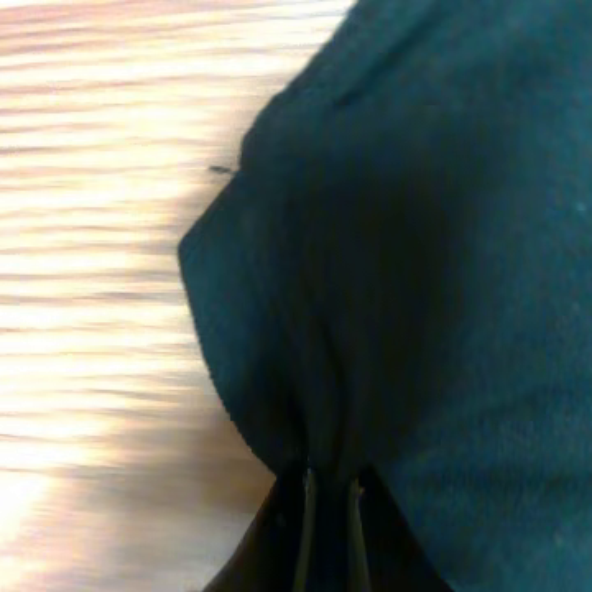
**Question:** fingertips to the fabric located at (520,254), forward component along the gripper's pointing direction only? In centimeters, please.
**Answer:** approximately 1.6 centimeters

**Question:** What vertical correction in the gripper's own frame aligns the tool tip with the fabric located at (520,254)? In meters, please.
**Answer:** up 0.038 meters

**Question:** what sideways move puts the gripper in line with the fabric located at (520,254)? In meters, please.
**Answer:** right 0.033 meters

